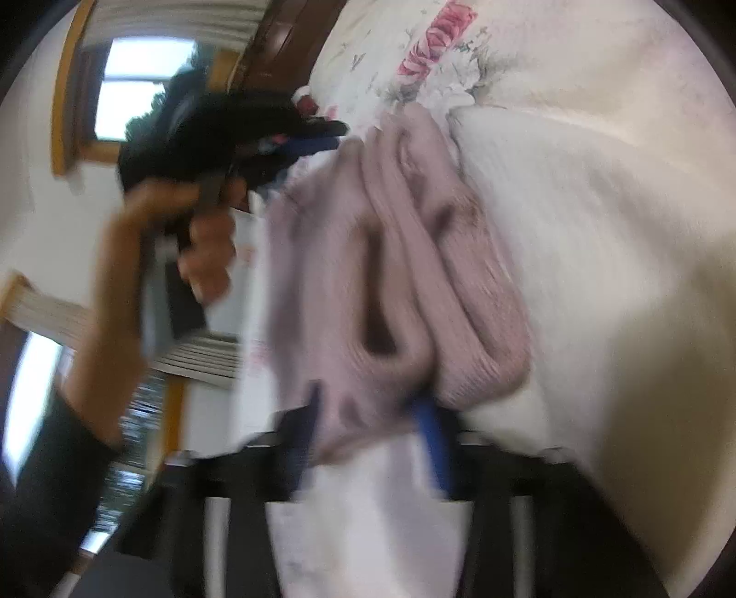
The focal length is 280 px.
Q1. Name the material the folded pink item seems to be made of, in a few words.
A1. Soft knitted fabric

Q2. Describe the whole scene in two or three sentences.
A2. A folded pink knitted item lies on a pale bedsheet with a floral pattern. On the left, a person's hand holds a black device with blue tips, and windows with wooden frames and light blinds are behind it. The view is tilted and somewhat blurry, with black gripper fingers at the bottom edge.

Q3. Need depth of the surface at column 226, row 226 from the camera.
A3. 17.1 centimetres

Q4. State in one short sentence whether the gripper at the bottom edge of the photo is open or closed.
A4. The gripper is open, with a gap between its fingers.

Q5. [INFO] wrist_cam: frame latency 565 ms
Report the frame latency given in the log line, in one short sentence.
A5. The frame latency is 565 ms.

